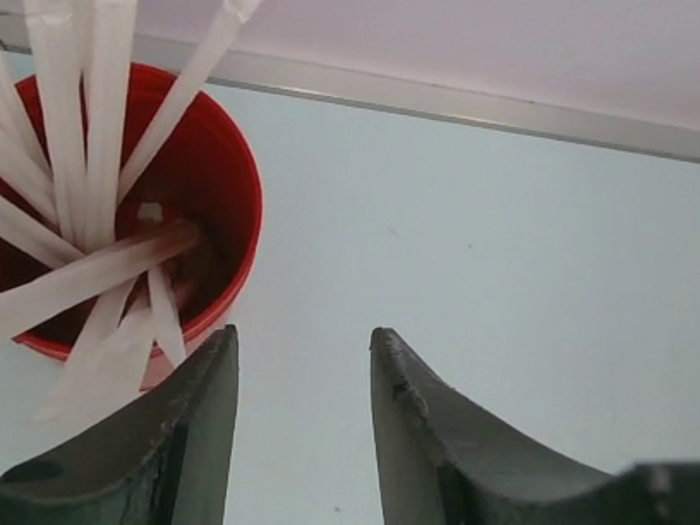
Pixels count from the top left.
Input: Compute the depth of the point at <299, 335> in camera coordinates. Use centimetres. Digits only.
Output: 37.4
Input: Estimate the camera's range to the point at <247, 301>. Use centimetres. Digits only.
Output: 37.2
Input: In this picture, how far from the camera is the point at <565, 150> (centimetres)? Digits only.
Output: 45.1
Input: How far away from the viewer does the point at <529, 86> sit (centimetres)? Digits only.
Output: 44.4
